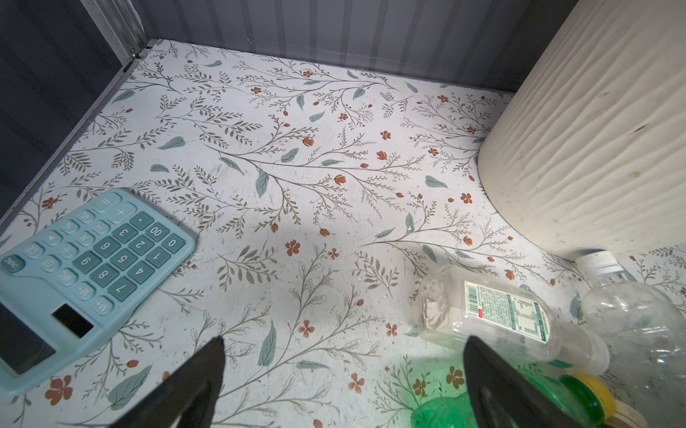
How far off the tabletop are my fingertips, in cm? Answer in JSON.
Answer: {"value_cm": 14.6}
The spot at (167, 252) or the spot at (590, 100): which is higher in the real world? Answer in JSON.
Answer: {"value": "spot at (590, 100)"}
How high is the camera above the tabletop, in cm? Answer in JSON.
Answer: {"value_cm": 25.2}
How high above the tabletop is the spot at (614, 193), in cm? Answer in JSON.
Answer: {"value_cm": 10.5}
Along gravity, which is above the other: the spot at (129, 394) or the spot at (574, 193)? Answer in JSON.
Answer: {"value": "spot at (574, 193)"}
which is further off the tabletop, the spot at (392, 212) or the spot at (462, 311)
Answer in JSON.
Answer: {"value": "spot at (462, 311)"}
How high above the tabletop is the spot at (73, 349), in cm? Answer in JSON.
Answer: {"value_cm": 2.8}
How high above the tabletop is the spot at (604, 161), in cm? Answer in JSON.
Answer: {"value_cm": 12.0}
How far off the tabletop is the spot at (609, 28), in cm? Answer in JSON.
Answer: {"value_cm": 18.1}
